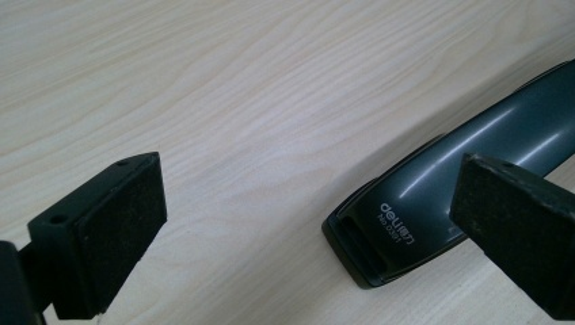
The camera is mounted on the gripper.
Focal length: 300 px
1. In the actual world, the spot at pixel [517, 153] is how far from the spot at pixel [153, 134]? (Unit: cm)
22.1 cm
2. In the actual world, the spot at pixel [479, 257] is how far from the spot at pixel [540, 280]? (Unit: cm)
12.6 cm
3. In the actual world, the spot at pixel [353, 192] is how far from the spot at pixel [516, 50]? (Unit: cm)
19.3 cm
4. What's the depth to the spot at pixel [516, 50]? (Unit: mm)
Depth: 240 mm.
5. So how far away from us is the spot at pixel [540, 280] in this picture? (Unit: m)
0.066 m.
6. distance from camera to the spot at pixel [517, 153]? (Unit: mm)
158 mm.
